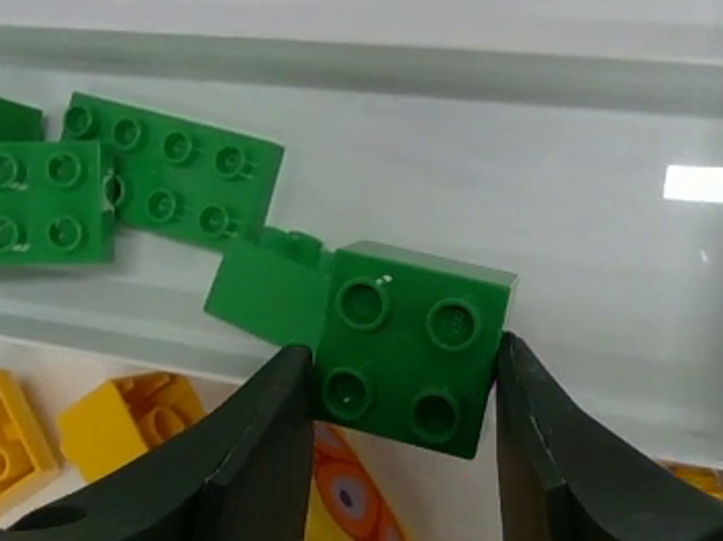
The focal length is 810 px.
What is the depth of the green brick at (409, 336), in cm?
14.1
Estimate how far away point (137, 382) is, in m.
0.200
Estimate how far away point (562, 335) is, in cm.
19.7
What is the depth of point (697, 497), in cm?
7.9
